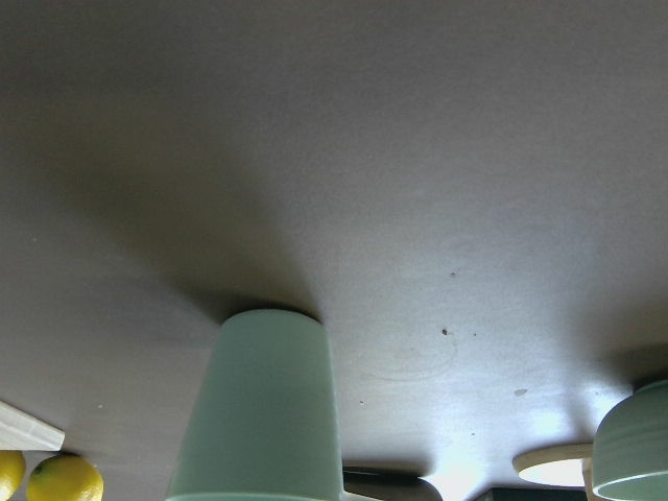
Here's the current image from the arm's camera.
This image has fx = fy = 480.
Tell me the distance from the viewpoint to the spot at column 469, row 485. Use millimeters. ~614 mm
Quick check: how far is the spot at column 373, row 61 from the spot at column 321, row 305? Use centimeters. ~13.2 cm
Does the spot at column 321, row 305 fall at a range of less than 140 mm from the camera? No
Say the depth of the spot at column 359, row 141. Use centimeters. ~14.5 cm
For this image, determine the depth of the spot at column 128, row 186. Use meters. ~0.165 m
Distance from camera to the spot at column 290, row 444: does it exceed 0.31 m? No
